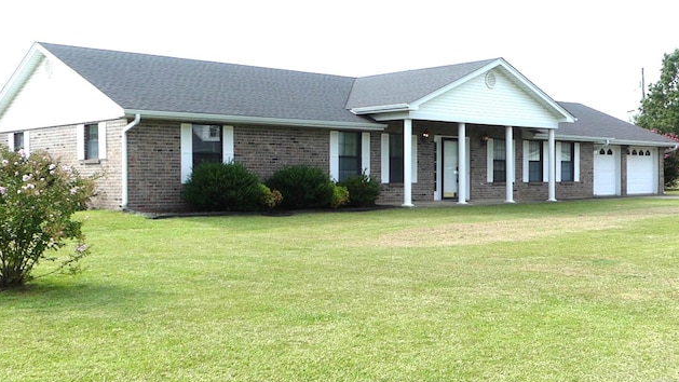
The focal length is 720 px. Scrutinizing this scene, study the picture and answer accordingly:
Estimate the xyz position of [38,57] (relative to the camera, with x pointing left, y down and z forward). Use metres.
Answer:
(8.94, -3.96, 21.35)

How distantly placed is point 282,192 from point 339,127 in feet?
10.1

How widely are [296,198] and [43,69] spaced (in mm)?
8768

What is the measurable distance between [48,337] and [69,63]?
50.5 feet

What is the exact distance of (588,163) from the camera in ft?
98.5

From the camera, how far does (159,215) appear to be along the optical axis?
53.8 feet

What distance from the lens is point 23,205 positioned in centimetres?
743

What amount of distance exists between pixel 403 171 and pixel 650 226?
9.91m

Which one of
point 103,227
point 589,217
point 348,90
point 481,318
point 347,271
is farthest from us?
point 348,90

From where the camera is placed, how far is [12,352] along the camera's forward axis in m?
5.17

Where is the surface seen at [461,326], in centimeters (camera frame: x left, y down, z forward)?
(-101, 112, 593)

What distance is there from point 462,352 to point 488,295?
2.17m

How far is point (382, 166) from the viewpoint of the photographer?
2286 centimetres

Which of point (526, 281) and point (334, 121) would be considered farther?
point (334, 121)

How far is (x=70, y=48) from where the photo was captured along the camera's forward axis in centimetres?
2088

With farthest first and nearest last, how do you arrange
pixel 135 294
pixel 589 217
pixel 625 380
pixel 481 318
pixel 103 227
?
pixel 589 217 > pixel 103 227 > pixel 135 294 > pixel 481 318 > pixel 625 380

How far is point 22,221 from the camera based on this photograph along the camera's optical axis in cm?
740

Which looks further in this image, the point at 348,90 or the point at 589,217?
the point at 348,90

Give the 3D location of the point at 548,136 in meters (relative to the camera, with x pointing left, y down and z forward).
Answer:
(-7.69, -2.00, 26.37)

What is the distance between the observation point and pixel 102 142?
18.6m

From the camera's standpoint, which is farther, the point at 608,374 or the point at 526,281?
the point at 526,281

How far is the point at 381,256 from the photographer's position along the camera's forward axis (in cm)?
1040

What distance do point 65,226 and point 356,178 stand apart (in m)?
13.6
